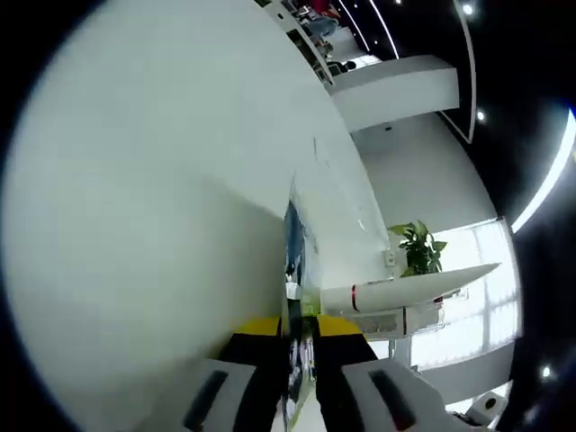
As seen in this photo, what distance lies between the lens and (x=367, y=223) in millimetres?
586

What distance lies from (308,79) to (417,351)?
2.634 meters

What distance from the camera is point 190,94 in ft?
0.296

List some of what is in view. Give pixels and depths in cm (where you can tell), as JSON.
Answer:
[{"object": "red band", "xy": [354, 296]}, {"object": "potted plant", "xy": [418, 247], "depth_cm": 82.7}, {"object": "pouch", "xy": [294, 270]}, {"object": "table", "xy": [134, 199], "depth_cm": 6.0}]

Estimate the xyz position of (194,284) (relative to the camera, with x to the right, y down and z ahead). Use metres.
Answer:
(-0.049, 0.027, 0.080)

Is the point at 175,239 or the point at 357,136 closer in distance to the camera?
the point at 175,239

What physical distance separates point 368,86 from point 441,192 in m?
1.723

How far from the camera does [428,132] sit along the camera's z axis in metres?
2.389

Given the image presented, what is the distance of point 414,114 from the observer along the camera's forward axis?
6.375 feet

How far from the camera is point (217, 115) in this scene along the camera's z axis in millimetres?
112

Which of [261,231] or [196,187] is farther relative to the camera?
[261,231]

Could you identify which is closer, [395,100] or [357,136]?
[395,100]

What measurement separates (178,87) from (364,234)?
0.505 meters

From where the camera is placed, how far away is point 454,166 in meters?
2.025

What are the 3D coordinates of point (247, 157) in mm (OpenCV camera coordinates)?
(-37, -54, 135)

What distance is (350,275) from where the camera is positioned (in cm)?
29.6

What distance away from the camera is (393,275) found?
2.832ft

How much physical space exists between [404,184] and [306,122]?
2.671 m
